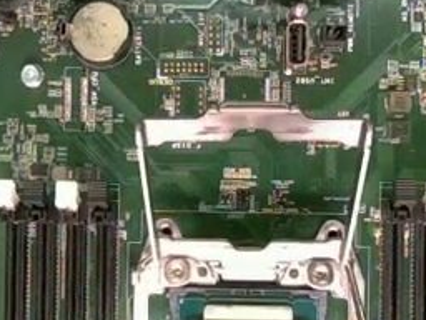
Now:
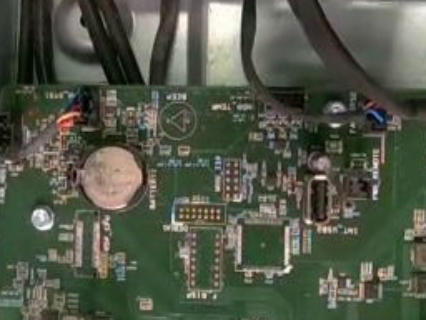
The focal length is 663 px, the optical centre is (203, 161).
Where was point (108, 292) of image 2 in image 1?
[96, 145]
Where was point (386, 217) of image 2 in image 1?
[362, 67]
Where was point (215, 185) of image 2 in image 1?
[198, 41]
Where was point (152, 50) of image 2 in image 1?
out of view
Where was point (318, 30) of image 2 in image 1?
out of view
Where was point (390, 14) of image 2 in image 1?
out of view
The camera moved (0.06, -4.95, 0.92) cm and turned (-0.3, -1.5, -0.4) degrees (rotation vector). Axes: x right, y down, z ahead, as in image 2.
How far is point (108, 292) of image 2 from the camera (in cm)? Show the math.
In image 1: (96, 145)
Lens distortion: small
With the camera's turn undone = (96, 145) rotated by (0.3, 1.5, 0.4) degrees = (114, 141)
Disparity in y = 141 − 292 = -151 px
Pixels from centre = 141 − 161 = -20 px
Depth = (focal length × move down − pixels from centre × move ahead) / disparity = (663 × (-4.95) − (-20) × 0.92) / (-151) = (-3281.85 − (-18.4)) / (-151) = -3263.45 / (-151) = 21.6 cm
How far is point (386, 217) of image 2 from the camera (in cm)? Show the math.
In image 1: (362, 67)
Lens distortion: small
With the camera's turn undone = (362, 67) rotated by (0.3, 1.5, 0.4) degrees = (381, 64)
Disparity in y = 64 − 217 = -153 px
Pixels from centre = 64 − 161 = -97 px
Depth = (focal length × move down − pixels from centre × move ahead) / disparity = (663 × (-4.95) − (-97) × 0.92) / (-153) = (-3281.85 − (-89.24)) / (-153) = -3192.61 / (-153) = 20.9 cm
